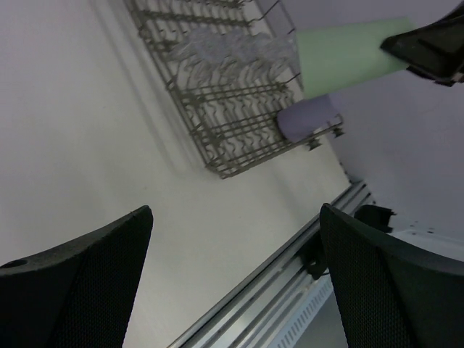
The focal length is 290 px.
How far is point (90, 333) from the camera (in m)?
0.088
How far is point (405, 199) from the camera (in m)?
0.792
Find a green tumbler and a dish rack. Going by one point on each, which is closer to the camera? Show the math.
Green tumbler: pixel (341, 57), depth ~ 32.5 cm
Dish rack: pixel (228, 117), depth ~ 57.8 cm
Comparison: 32.5 < 57.8
Closer: green tumbler
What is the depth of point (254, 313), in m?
0.467
